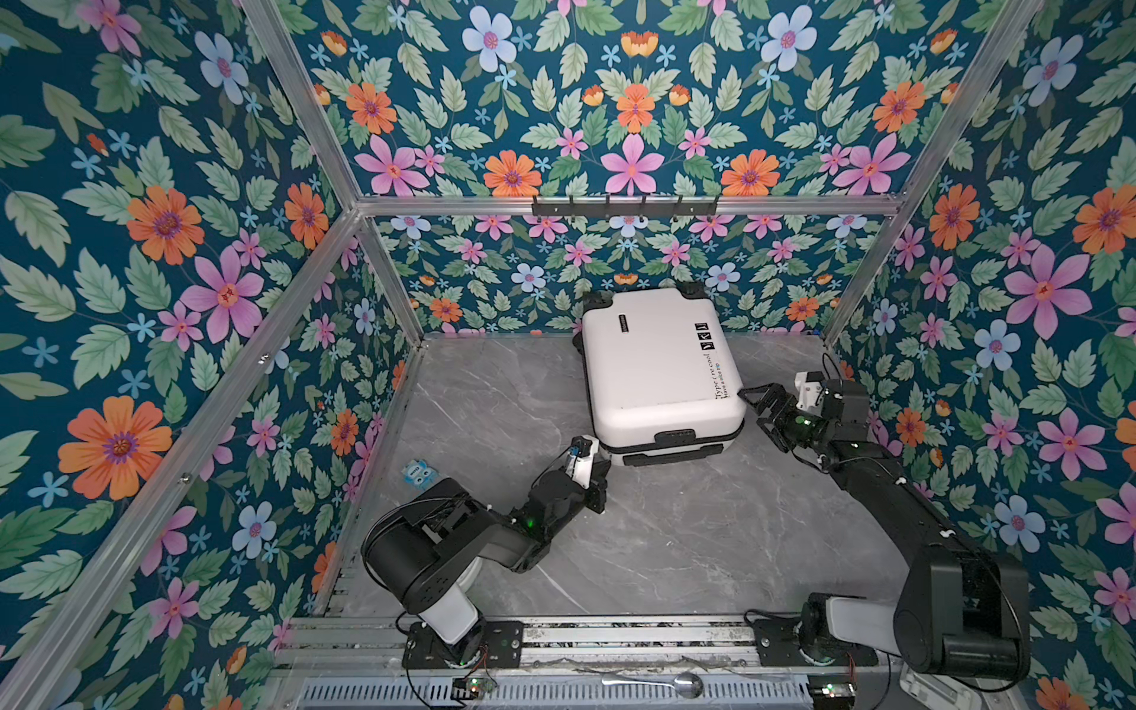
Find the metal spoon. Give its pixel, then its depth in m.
(689, 686), 0.687 m
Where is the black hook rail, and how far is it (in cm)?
(644, 207), 92.4 cm
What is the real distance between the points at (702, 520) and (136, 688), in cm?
85.5
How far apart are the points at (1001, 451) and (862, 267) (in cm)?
51.6
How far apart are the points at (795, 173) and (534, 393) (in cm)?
76.6
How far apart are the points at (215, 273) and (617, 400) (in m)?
0.658
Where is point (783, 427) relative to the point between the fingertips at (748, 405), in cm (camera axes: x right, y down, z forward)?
2.9, 3.2, -9.6
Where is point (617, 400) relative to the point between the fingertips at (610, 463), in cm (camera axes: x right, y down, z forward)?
1.1, -13.1, -4.8
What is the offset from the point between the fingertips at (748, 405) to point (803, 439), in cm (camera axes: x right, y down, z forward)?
5.2, 5.0, -12.7
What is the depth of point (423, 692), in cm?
71.2
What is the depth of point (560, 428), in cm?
103.4
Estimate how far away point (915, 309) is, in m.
0.938
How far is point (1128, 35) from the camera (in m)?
0.560
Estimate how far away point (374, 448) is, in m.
1.056
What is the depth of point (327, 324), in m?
0.889
